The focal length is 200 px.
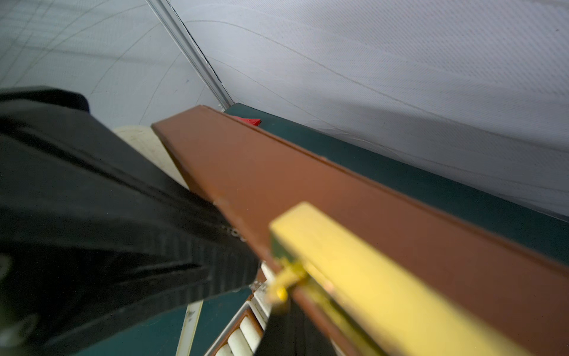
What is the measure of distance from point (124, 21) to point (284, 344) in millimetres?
644

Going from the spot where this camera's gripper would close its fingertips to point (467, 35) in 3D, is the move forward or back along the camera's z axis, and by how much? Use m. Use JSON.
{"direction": "forward", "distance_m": 0.078}

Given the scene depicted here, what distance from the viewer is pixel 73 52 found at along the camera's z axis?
0.409m

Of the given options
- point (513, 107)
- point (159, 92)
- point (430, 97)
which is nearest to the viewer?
point (513, 107)

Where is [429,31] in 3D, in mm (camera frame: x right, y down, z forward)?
(129, -123, 184)

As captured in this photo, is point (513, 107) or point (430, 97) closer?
point (513, 107)

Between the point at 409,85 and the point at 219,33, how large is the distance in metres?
0.369

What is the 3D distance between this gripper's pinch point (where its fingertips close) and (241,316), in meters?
0.125

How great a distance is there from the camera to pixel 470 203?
239 mm

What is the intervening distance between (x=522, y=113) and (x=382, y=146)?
158mm

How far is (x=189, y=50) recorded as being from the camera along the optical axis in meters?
0.521

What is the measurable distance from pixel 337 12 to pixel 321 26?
27mm

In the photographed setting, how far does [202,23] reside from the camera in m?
0.417

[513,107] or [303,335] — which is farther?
[513,107]

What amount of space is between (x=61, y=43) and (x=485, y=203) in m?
0.754

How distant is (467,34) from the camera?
17.3 centimetres

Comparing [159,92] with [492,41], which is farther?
[159,92]

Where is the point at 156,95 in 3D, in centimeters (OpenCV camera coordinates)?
(-35.7, -19.4, 52.9)

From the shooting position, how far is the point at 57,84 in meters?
0.411

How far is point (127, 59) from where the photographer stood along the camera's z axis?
46.8cm

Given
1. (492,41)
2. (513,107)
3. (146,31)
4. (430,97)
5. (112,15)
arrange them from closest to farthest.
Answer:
(492,41) < (513,107) < (430,97) < (112,15) < (146,31)

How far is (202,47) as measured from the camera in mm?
507

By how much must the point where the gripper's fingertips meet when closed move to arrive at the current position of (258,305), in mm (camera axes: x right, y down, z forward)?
(-31, 66, 93)

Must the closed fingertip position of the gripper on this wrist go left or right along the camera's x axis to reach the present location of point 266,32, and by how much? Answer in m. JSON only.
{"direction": "left", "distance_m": 0.038}

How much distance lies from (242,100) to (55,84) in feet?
1.253

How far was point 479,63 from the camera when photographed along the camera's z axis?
0.182m

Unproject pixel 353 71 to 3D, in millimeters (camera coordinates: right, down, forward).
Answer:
(83, -124, 262)
